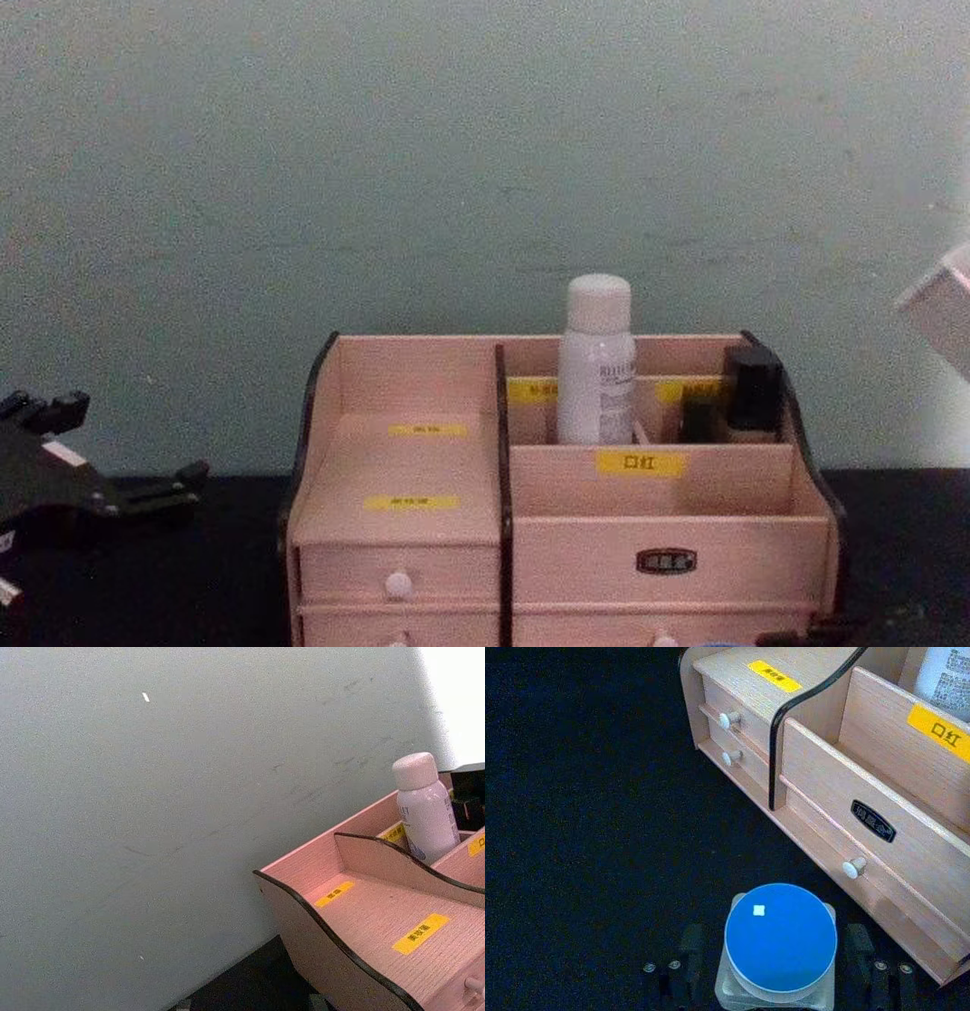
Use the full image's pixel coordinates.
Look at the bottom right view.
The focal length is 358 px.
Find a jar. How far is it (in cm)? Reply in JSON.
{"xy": [780, 938], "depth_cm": 16.9}
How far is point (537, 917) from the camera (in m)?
0.236
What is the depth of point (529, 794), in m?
0.305
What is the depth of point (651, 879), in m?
0.252
